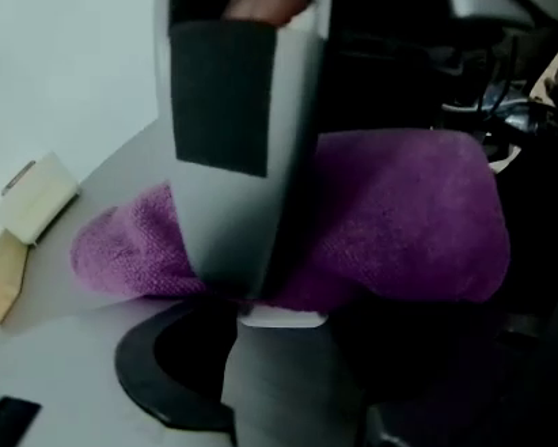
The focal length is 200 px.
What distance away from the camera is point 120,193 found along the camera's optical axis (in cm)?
30.4

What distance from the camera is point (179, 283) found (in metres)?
0.067

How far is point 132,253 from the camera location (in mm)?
83

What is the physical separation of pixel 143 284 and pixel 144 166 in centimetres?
36.6

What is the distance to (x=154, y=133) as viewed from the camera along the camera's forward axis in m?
0.472

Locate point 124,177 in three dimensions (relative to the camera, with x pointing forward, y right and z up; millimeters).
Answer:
(345, -311, 81)

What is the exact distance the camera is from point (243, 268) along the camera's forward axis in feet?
0.216

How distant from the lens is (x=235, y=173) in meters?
0.045

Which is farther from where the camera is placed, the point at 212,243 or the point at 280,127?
the point at 212,243

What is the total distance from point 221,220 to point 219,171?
0.015 meters

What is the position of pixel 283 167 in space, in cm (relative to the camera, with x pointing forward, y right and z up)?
(4.2, 0.1, 1.2)

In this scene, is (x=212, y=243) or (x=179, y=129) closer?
(x=179, y=129)

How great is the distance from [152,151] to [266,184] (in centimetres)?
45.6

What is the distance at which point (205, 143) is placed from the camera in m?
0.042

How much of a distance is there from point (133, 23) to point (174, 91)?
2.827 ft

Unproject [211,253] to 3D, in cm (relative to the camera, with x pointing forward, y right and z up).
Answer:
(6.5, -2.2, -1.0)

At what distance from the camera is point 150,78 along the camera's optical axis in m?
0.532

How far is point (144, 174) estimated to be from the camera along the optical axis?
0.317 meters

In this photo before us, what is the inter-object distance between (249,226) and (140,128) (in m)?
0.767

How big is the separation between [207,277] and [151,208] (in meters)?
0.046
